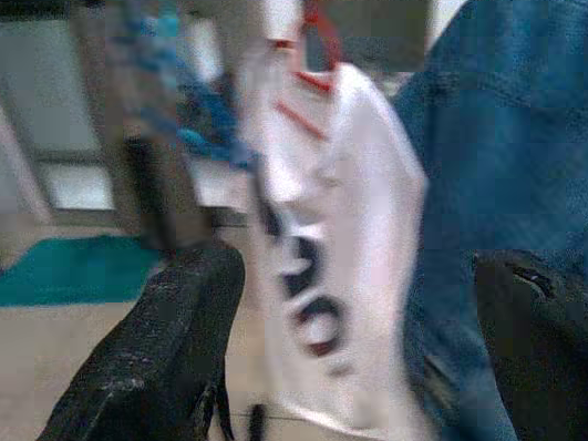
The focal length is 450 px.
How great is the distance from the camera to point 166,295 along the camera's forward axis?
7.3 cm

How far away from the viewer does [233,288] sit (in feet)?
0.305

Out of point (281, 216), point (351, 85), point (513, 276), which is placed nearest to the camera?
point (513, 276)

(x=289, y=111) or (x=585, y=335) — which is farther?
(x=289, y=111)

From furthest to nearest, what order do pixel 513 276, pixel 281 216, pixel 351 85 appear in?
pixel 281 216 → pixel 351 85 → pixel 513 276

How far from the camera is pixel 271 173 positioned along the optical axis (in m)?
0.497

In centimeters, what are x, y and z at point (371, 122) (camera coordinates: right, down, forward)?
(6.3, -7.9, 36.1)

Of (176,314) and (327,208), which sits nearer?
(176,314)

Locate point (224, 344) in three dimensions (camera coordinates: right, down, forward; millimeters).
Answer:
(-13, 24, 87)

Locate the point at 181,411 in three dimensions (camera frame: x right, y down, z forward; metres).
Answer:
(-0.016, 0.028, 0.065)

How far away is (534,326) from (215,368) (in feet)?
0.184

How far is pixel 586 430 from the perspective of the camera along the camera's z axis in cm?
6.2

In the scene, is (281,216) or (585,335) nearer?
(585,335)

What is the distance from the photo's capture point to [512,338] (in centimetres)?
8.1

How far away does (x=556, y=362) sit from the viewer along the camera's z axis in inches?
2.68

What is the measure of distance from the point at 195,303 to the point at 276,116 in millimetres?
418

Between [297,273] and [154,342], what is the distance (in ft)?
1.533

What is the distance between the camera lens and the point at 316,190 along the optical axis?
457 mm

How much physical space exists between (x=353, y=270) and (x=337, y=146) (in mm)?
129

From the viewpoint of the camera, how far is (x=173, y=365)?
62mm

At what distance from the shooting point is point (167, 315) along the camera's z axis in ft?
0.226

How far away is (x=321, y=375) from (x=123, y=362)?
52.2 centimetres

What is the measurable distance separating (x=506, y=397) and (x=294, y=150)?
39.8cm
